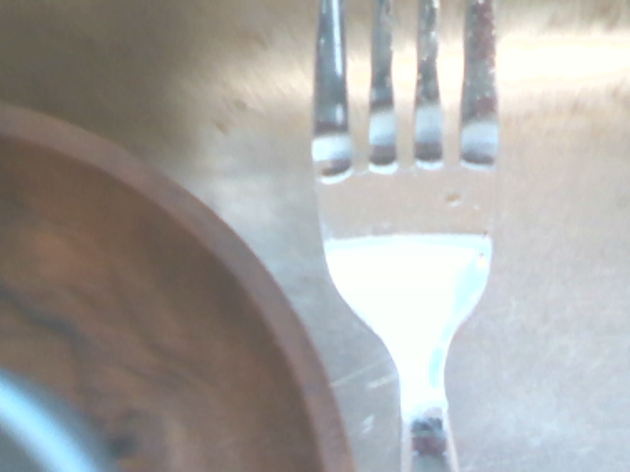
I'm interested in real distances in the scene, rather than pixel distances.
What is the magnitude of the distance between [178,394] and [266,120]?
66 millimetres

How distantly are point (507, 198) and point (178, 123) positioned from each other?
0.252 feet

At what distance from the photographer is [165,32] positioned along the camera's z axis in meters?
0.235

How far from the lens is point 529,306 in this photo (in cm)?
22.9

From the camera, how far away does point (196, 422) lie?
22.1cm

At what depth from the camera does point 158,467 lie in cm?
22.1

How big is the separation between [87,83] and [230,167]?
39 mm

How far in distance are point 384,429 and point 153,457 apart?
0.053 meters

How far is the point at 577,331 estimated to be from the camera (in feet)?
0.752

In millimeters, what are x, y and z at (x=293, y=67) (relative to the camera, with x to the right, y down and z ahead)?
(-5, -39, 233)

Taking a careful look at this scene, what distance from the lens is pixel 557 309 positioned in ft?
0.752

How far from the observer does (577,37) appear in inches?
9.18

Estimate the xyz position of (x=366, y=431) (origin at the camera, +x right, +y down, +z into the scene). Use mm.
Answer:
(12, 44, 228)

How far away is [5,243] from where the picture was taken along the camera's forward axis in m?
0.223

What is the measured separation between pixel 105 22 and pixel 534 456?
139mm

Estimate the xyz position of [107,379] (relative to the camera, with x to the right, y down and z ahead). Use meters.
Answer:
(-0.047, 0.032, 0.223)

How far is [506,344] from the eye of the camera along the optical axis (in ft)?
0.749

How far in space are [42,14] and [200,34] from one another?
3.8 centimetres
